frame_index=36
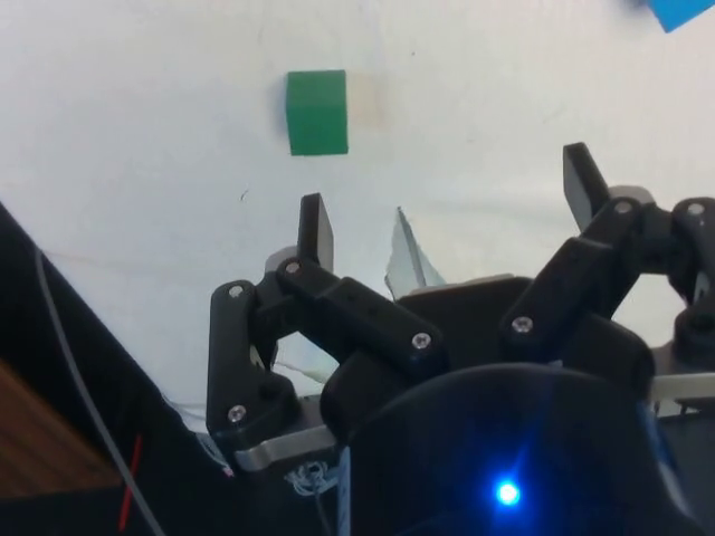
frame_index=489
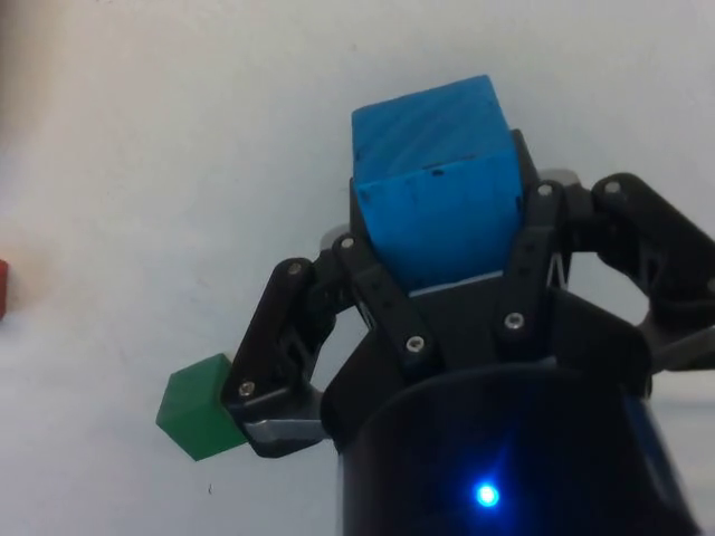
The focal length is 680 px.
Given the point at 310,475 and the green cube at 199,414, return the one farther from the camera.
point at 310,475
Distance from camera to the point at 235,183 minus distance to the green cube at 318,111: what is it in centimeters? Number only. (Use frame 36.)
11.6
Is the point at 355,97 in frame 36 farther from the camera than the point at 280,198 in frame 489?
yes
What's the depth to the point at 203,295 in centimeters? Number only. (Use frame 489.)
48.1
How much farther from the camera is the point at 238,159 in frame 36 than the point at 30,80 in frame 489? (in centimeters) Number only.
24.5
